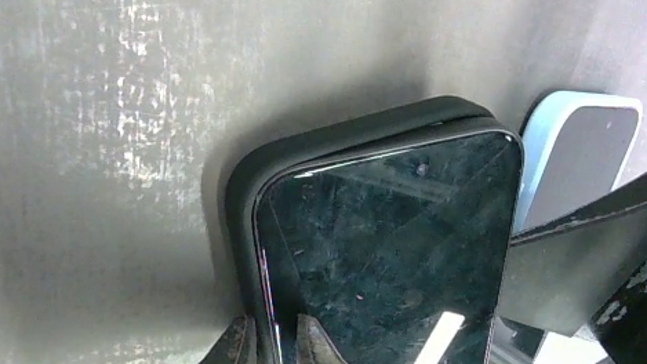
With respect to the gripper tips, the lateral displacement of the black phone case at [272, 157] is 1 millimetre to the left.
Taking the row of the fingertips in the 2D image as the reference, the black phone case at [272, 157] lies above it.
